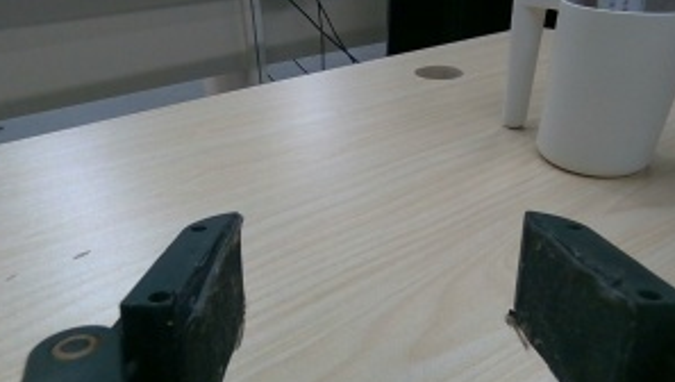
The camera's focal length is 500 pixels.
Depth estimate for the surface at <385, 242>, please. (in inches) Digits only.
9.9
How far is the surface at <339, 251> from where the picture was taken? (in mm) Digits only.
246
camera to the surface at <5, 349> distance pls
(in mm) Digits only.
196
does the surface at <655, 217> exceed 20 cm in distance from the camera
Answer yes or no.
yes
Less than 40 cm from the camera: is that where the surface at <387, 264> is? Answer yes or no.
yes
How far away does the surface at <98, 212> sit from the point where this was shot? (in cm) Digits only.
28.8
